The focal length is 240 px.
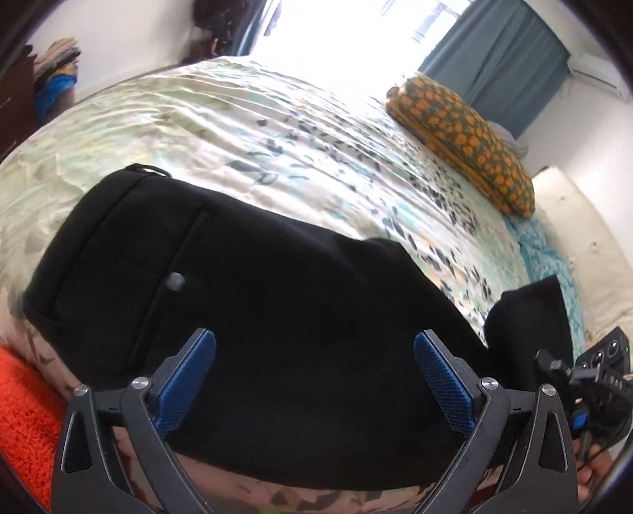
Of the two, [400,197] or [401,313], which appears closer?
[401,313]

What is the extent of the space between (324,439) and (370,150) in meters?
0.55

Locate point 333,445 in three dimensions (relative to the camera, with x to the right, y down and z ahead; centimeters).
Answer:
(1.4, 12.4, 13.0)

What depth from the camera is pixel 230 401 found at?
0.12 m

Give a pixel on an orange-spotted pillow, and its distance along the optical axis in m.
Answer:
[463,138], 0.800 m

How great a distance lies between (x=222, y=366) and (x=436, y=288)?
24.0 cm

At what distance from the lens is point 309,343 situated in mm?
167

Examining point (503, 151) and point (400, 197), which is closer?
point (400, 197)

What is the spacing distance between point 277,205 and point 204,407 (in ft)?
0.72

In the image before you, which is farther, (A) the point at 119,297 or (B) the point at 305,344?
(B) the point at 305,344

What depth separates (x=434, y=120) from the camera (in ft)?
2.60

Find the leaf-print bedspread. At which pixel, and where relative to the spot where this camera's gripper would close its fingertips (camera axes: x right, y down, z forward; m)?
(277, 131), offset (-0.062, -0.265, 0.254)

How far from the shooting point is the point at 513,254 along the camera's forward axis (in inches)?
29.15

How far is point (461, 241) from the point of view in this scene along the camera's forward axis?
49.9 centimetres

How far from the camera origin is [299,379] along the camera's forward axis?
15.1 cm

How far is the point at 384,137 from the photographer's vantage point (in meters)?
0.65

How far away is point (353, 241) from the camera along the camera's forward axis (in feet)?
0.78

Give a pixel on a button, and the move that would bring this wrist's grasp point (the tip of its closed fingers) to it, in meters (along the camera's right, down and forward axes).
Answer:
(174, 280), offset (-0.085, -0.023, 0.003)

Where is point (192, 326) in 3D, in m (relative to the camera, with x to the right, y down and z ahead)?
(-0.072, 0.039, 0.130)

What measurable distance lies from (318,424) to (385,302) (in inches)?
4.99

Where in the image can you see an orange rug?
(28,415)
